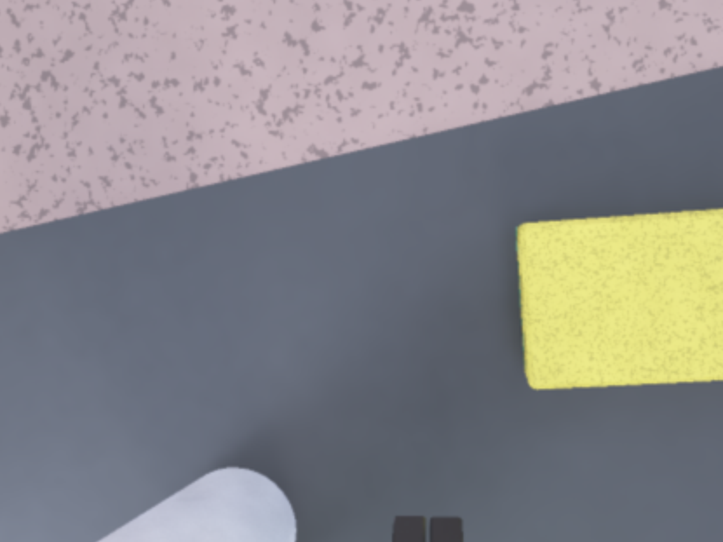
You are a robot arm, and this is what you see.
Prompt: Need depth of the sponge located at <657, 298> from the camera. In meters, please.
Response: 0.213 meters

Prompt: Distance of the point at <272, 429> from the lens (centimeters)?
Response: 27.2 centimeters

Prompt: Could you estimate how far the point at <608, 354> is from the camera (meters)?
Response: 0.218 meters

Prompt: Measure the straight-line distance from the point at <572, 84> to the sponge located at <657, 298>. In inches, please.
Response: 3.7 inches

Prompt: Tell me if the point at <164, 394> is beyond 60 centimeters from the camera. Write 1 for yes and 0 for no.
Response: 0

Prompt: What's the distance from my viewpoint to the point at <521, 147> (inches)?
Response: 9.6 inches

